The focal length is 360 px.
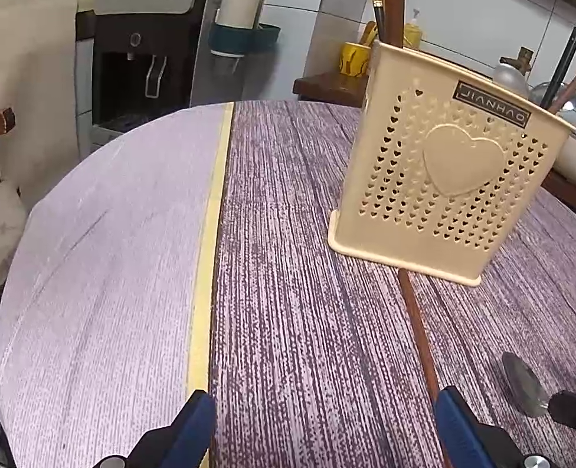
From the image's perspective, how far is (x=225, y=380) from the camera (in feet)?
0.55

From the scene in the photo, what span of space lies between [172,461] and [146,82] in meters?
0.86

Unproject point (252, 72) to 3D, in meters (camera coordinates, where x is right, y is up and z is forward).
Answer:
(-0.105, 0.445, 0.925)

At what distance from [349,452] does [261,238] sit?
0.542ft

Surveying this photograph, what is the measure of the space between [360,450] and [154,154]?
0.34 meters

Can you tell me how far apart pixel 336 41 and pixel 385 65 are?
91.0cm

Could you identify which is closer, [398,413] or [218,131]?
[398,413]

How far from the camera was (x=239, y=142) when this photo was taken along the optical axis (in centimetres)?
41.4

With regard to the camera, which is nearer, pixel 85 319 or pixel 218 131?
pixel 85 319

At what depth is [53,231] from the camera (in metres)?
0.24

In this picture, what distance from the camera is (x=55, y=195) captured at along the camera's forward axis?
0.28 meters

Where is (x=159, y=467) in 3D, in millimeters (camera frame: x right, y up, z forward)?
(-32, -52, 68)

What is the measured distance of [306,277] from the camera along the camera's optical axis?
0.24 m

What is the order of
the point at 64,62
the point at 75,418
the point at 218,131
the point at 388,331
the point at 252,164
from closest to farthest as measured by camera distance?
the point at 75,418
the point at 388,331
the point at 252,164
the point at 218,131
the point at 64,62

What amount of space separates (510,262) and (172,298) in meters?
0.30

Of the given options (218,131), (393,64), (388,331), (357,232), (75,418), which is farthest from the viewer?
(218,131)

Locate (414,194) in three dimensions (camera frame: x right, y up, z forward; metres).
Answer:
(0.084, 0.029, 0.234)

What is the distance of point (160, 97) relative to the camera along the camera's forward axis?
29.85 inches

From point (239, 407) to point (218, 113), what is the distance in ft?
1.40

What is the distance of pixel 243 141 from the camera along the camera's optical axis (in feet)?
1.36

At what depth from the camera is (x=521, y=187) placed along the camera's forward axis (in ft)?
0.70

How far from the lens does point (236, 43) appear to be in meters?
0.69
